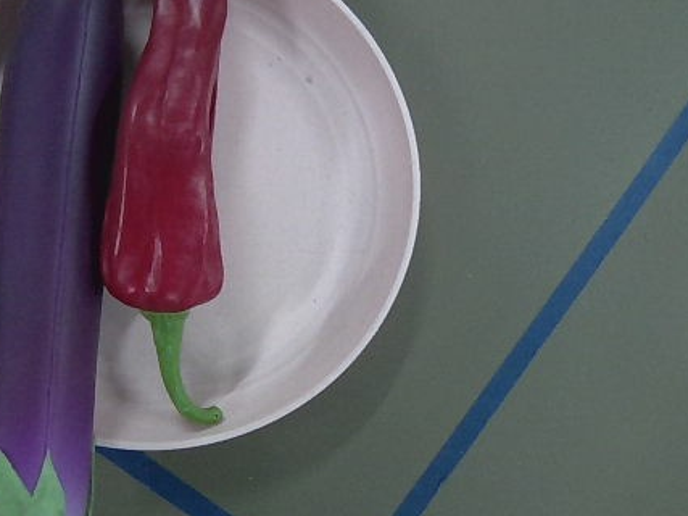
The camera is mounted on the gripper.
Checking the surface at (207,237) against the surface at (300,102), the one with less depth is the surface at (207,237).
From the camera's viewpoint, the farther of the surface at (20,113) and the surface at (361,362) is the surface at (361,362).
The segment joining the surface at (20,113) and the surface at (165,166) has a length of 5 cm.
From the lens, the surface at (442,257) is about 32 cm away.
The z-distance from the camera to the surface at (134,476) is 31 cm.
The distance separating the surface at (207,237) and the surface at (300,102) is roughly 8 cm.
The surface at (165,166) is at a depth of 26 cm.
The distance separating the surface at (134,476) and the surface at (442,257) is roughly 16 cm.
